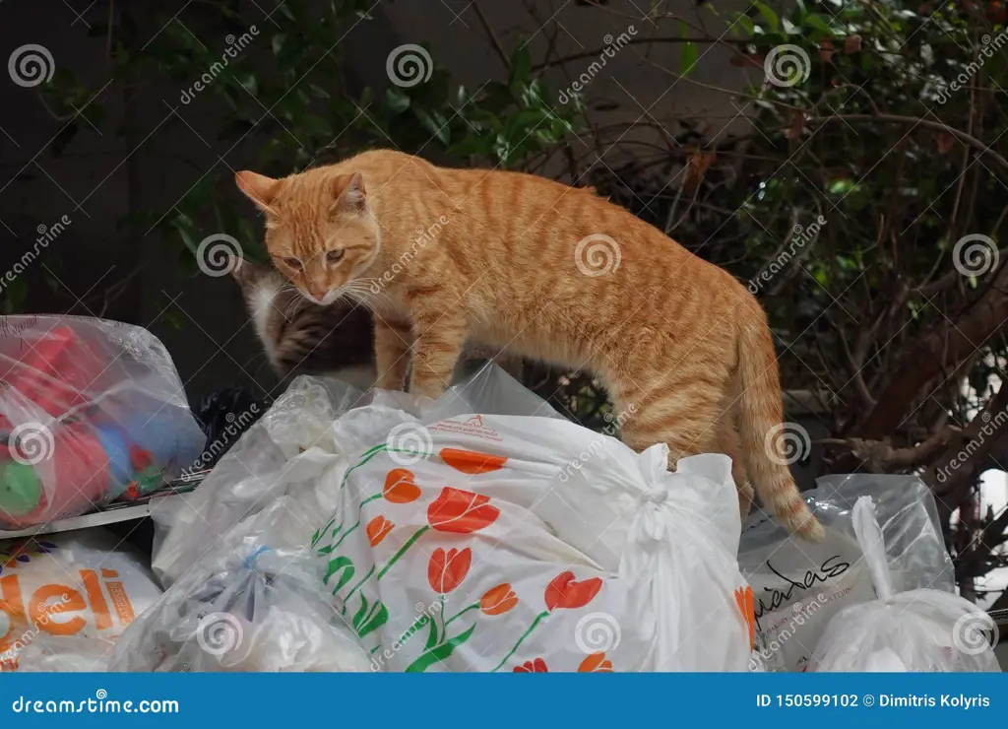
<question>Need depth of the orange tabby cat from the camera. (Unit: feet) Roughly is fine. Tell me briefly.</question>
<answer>Somewhere near 4 feet.</answer>
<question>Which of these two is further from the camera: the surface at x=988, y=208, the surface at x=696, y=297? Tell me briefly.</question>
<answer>The surface at x=988, y=208.</answer>
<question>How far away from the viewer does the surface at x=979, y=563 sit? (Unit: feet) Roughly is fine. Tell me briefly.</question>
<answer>I'd estimate 4 feet.</answer>
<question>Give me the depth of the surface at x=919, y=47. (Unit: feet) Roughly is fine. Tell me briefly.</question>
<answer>The camera is 4 feet from the surface at x=919, y=47.</answer>
